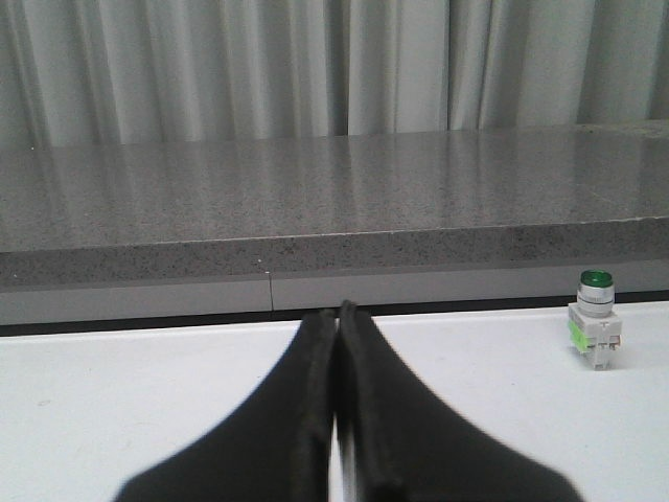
Let me know the depth of the spot at pixel (40, 92).
107.0cm.

Along the viewing direction, how far away is the spot at pixel (321, 72)?
105.0cm.

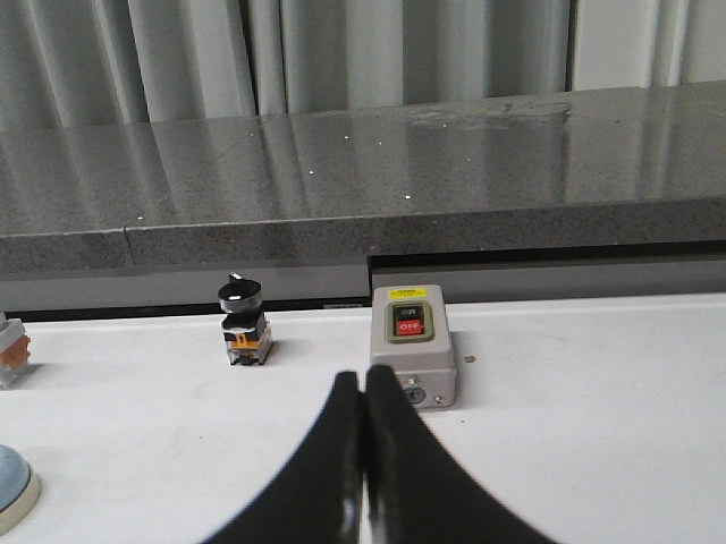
Let me know the depth of the spot at pixel (546, 458).
34.8cm.

Along the viewing direction, how far away is the spot at pixel (314, 363)?
46.1cm.

